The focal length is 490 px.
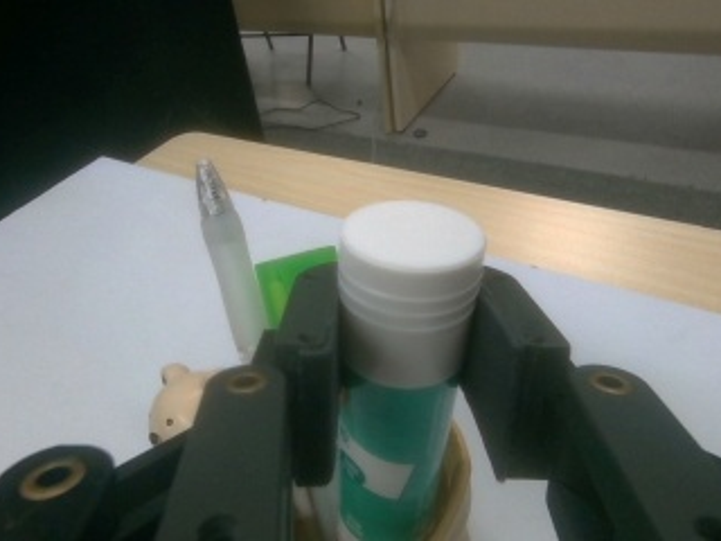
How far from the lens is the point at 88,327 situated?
290 mm

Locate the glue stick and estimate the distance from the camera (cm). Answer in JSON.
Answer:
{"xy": [399, 339], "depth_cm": 8.5}

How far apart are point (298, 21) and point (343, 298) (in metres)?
1.786

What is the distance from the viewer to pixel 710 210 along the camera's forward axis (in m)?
1.341

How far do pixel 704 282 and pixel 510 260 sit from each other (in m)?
0.115

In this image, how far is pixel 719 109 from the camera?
1705mm

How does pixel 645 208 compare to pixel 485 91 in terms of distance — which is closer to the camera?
pixel 645 208

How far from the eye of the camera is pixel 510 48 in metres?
2.267

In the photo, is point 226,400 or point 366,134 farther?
point 366,134

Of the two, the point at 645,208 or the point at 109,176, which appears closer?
the point at 109,176

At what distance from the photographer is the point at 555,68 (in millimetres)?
2075

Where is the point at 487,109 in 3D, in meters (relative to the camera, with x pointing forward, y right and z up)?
(1.875, 0.487, 0.617)

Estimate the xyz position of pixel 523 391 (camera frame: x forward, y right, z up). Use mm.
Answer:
(75, 25, -19)

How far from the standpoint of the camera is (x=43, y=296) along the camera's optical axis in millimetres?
315

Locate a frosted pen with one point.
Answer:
(230, 264)

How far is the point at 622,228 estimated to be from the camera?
0.331 meters

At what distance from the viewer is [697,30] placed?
123.0 centimetres

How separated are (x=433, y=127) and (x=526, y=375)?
6.028 feet

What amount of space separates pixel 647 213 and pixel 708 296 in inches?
48.85
